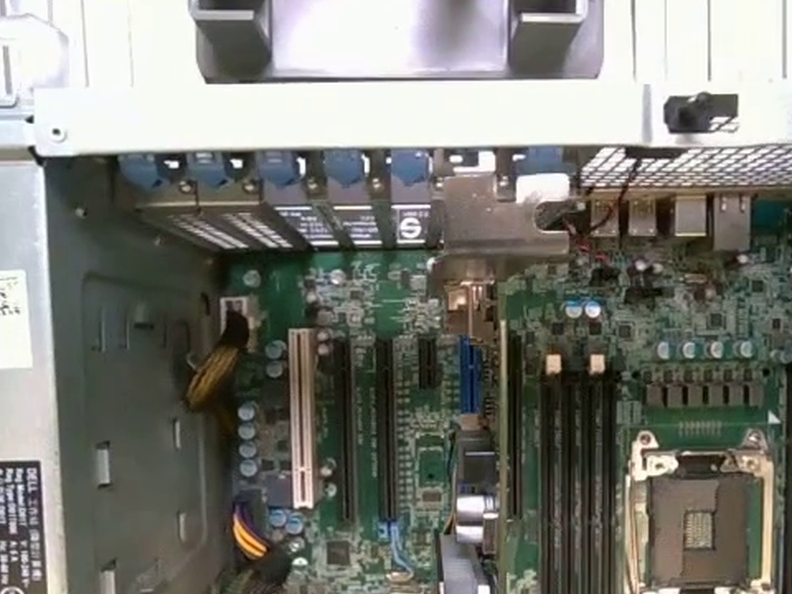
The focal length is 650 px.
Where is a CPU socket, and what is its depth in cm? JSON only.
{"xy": [698, 502], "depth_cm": 32.4}
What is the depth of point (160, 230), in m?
0.238
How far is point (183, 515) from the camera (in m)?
0.268
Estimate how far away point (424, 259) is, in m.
0.320
